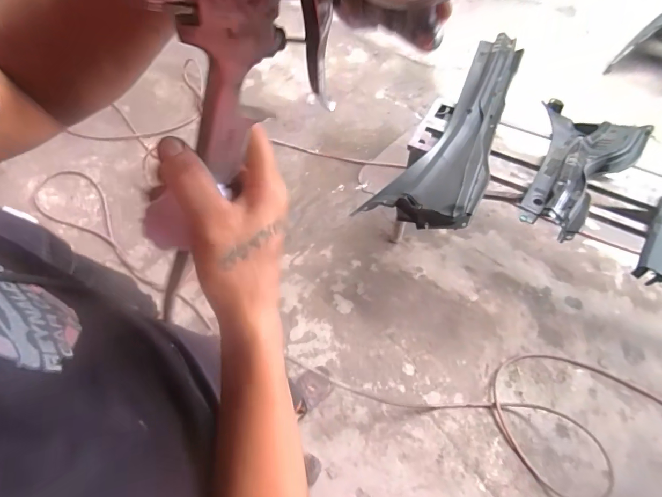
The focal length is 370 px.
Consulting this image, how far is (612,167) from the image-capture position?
3.621 ft

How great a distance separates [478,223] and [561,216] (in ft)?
2.08

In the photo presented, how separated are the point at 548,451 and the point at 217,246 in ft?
4.64

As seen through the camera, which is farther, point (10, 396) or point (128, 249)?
point (128, 249)

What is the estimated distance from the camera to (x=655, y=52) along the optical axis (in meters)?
1.84

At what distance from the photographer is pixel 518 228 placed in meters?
1.59

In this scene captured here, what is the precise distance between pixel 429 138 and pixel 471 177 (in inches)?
10.69

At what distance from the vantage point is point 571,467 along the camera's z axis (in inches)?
46.97

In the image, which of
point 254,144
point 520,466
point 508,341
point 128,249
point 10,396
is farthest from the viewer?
point 128,249

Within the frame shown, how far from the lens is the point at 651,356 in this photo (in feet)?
4.35

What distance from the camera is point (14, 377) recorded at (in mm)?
182

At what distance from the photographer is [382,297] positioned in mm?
1536

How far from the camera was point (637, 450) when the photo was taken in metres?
1.19

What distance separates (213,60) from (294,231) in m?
1.45

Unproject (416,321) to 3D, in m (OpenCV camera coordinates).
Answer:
(0.337, 0.290, 1.463)

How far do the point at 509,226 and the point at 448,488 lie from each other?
104.1cm

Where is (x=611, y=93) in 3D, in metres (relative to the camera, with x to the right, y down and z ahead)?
(1.392, -0.771, 1.835)

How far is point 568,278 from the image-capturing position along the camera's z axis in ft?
4.88

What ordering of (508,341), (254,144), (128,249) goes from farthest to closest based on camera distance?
(128,249)
(508,341)
(254,144)

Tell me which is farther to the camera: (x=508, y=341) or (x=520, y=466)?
(x=508, y=341)

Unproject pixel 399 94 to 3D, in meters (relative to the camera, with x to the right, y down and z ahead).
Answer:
(0.372, -0.833, 1.995)

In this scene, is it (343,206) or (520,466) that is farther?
(343,206)

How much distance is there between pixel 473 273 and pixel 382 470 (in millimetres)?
805
